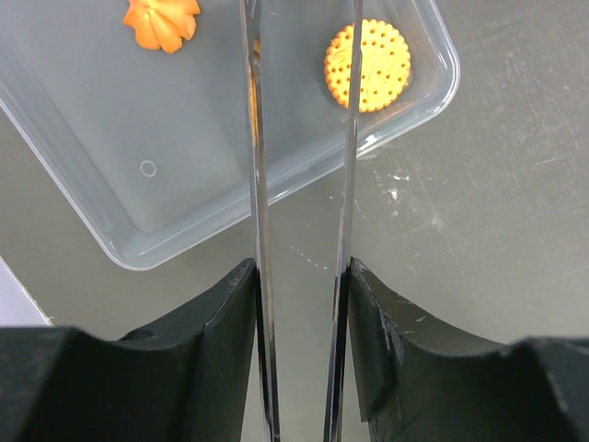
Which side of the tray seen at 138,250 would you tap to send it away from the middle of the picture, right or left?
a: right
b: left
Answer:
a
To tow the orange flower-shaped cookie toward the nearer side edge of the picture, do you pull it left?
a: no
b: yes
Answer:
b
To approach the orange flower-shaped cookie, should a gripper at the image's centre head left or right in the picture?
a: right
b: left
Answer:
b
